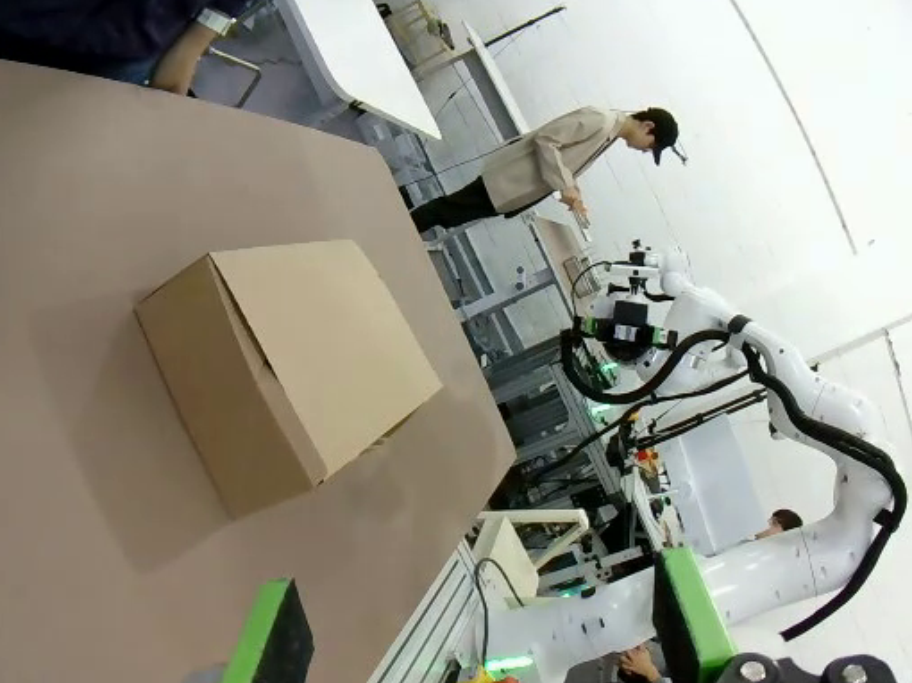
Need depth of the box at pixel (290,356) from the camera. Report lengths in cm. Estimated at 46.0 cm.
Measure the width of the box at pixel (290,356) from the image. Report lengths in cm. About 17.4 cm, judging by the image.
